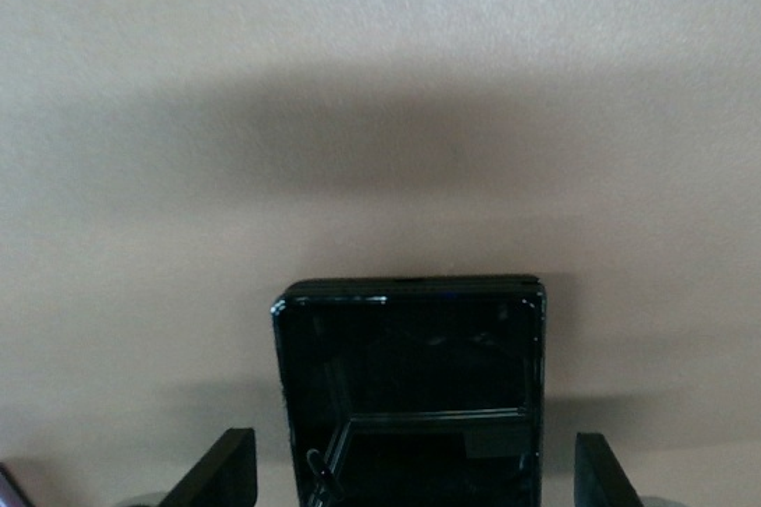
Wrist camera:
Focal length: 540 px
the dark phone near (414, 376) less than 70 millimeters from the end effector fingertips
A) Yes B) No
A
